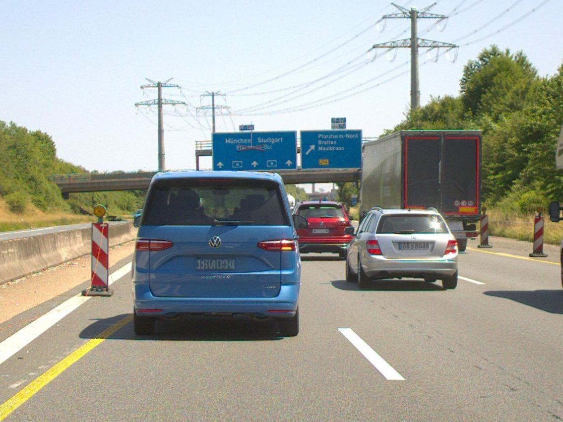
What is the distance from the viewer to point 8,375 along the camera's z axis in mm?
14939

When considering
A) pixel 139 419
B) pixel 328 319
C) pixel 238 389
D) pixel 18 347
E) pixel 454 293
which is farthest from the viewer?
pixel 454 293

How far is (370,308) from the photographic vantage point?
80.5 ft

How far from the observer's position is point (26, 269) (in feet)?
112

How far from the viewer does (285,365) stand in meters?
15.8

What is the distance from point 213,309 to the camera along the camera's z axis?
18320mm

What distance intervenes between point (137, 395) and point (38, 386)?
1.04 m

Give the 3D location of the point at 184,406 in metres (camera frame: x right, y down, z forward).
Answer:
(-0.73, 1.46, 12.69)

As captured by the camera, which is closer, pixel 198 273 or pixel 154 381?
pixel 154 381

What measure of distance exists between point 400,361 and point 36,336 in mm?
4567

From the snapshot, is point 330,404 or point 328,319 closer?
point 330,404

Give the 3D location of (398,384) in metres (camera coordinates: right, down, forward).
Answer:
(0.98, 1.44, 14.22)

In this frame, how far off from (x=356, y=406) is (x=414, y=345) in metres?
5.08

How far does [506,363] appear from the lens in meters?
16.1

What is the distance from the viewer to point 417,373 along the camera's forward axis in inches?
595

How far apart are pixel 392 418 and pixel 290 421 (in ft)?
2.41

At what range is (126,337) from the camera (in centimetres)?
1899

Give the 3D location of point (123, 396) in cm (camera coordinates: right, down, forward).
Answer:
(-121, 142, 1304)

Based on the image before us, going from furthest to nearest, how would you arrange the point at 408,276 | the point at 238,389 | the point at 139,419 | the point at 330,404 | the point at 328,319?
the point at 408,276 → the point at 328,319 → the point at 238,389 → the point at 330,404 → the point at 139,419

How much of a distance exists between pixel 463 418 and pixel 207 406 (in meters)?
1.99

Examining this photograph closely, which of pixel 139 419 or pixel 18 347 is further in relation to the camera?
pixel 18 347

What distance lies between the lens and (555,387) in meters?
14.2

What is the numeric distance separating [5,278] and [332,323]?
36.2 feet
